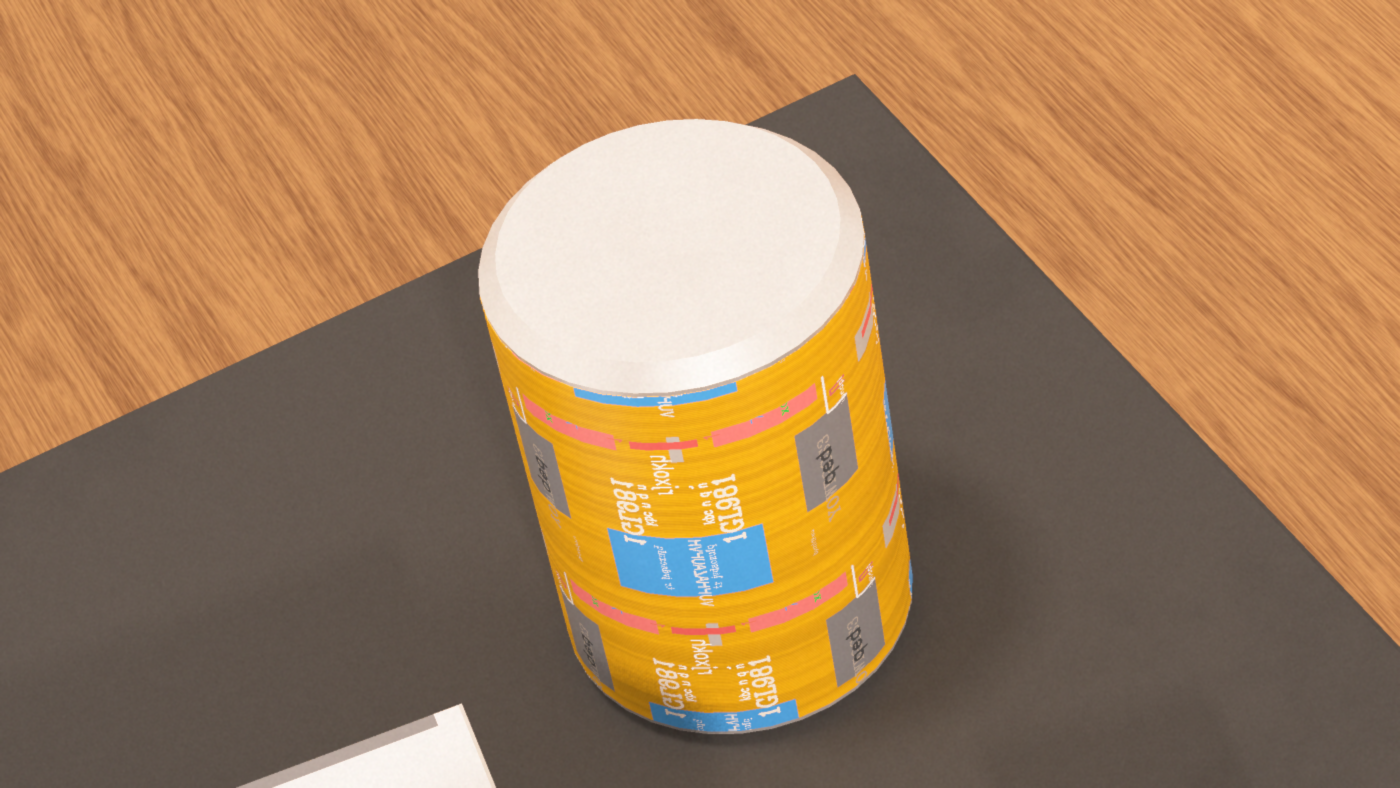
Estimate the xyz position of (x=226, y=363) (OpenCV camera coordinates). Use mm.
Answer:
(-310, -20, 2115)

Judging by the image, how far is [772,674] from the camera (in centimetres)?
65.0

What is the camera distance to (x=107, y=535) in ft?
2.397

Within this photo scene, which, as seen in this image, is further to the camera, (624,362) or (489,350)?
(489,350)

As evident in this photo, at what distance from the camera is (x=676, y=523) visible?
61.5 centimetres

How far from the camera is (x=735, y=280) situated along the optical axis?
0.601 m

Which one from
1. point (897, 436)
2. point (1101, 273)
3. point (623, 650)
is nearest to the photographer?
point (623, 650)

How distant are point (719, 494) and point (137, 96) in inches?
69.72

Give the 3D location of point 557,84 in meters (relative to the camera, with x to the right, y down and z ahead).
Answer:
(-0.100, -0.216, 2.263)

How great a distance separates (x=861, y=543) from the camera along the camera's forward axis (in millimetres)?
641

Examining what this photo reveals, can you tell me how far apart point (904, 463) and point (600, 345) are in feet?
0.448

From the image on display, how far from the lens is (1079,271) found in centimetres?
206.5

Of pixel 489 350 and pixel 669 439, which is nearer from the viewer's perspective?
pixel 669 439

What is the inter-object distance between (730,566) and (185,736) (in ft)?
0.449

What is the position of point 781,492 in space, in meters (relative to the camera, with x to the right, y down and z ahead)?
(0.015, 0.019, 0.615)

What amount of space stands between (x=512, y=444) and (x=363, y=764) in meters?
0.122

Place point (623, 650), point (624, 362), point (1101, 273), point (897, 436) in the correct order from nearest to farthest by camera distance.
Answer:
1. point (624, 362)
2. point (623, 650)
3. point (897, 436)
4. point (1101, 273)

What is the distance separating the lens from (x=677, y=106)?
2.229m

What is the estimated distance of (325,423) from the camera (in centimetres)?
74.6

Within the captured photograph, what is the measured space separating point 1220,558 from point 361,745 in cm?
18.6

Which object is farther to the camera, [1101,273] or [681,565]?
[1101,273]

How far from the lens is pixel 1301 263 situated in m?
2.043

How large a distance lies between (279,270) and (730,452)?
1597 mm
